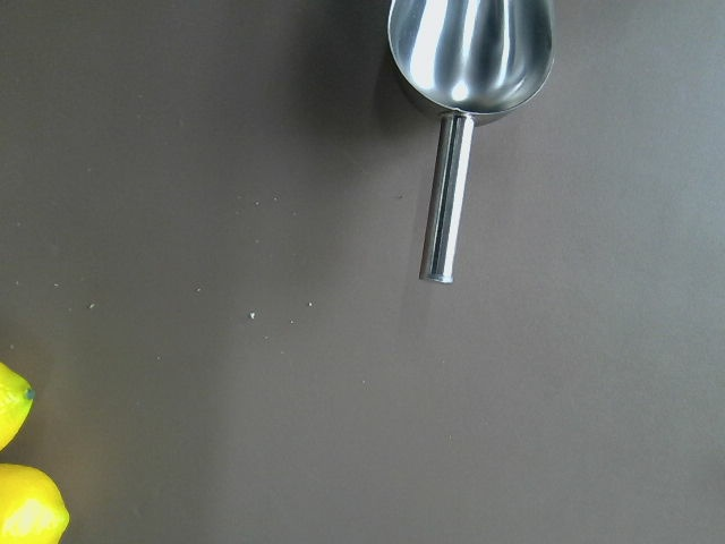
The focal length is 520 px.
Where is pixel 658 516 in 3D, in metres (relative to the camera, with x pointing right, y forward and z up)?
(0.206, 0.364, -0.172)

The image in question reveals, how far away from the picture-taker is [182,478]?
332mm

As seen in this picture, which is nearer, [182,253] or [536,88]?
[536,88]

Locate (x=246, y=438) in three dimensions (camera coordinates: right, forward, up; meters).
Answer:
(-0.075, 0.334, -0.107)

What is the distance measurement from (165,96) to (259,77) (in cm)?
5.8

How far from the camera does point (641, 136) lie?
1.138 ft

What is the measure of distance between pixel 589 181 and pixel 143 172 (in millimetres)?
284

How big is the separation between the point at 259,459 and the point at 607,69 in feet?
1.112

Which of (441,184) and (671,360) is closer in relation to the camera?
(441,184)

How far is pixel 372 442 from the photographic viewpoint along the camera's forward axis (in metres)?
0.342

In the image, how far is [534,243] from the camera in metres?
0.344

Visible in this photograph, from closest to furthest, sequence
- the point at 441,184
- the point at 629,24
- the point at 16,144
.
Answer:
the point at 441,184 < the point at 16,144 < the point at 629,24

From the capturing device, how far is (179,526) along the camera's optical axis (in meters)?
0.334

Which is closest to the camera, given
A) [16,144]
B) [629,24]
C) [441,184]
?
[441,184]

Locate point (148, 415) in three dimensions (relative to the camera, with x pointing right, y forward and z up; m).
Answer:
(-0.135, 0.328, -0.091)

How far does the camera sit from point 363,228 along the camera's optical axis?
33.3cm

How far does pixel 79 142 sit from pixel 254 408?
195mm

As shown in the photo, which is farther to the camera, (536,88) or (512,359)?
(512,359)

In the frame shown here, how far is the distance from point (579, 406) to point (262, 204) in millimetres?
249

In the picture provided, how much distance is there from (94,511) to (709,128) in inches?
18.60

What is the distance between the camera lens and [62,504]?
30.0 centimetres

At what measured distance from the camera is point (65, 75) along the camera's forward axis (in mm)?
312

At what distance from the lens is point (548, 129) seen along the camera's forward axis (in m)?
0.341
